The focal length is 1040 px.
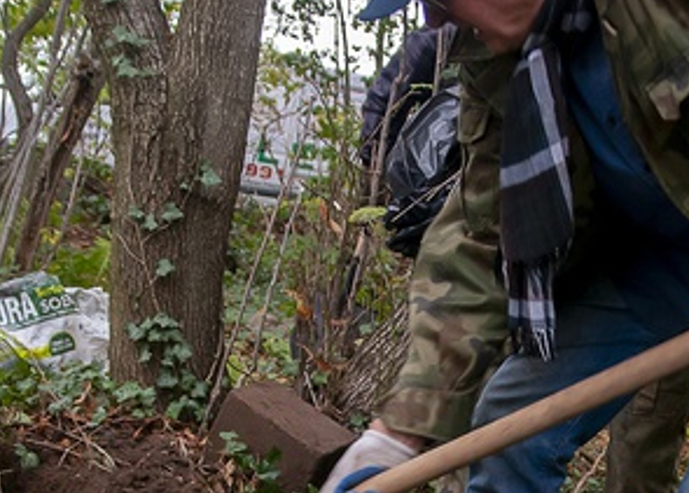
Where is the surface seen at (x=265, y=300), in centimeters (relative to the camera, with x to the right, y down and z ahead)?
(-31, 21, 408)

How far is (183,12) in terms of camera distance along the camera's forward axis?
3.69 metres

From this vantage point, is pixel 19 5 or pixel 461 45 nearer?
pixel 461 45

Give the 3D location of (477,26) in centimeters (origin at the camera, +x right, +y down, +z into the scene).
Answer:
(24, -39, 192)

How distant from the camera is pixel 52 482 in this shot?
3077 millimetres

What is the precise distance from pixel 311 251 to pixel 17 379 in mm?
1252

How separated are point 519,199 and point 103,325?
8.29 ft

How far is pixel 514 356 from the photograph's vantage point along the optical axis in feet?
7.30

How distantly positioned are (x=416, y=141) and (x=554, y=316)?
1.51 m

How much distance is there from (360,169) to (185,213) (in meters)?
0.75

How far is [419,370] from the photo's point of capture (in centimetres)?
218

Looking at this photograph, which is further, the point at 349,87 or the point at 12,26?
the point at 12,26

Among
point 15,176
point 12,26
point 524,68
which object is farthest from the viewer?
point 12,26

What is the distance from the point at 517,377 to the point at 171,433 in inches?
66.0

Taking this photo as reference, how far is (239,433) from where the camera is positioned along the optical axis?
11.0 feet

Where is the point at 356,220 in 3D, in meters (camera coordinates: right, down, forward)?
(0.05, -0.09, 3.79)

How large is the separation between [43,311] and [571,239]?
8.79ft

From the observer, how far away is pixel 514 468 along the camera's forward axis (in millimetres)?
2125

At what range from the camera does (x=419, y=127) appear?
3.57 meters

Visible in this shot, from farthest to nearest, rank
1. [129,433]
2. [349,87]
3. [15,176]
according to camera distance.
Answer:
[15,176], [349,87], [129,433]

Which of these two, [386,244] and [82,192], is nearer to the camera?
[386,244]

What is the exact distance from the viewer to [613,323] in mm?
2165

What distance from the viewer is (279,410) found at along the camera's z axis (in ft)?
11.1
